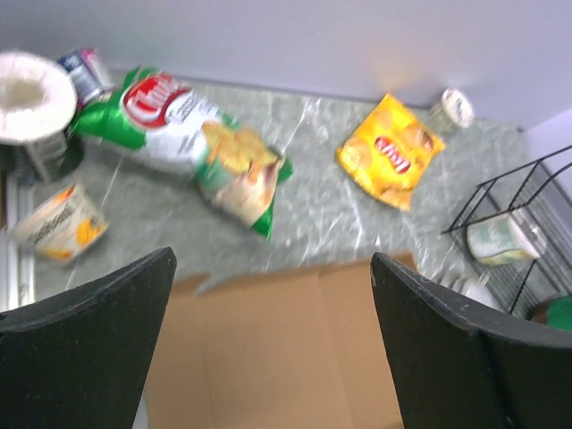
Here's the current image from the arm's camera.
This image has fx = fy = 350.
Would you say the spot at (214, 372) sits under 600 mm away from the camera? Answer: yep
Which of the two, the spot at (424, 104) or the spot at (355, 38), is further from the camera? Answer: the spot at (424, 104)
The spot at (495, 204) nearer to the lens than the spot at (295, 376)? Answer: nope
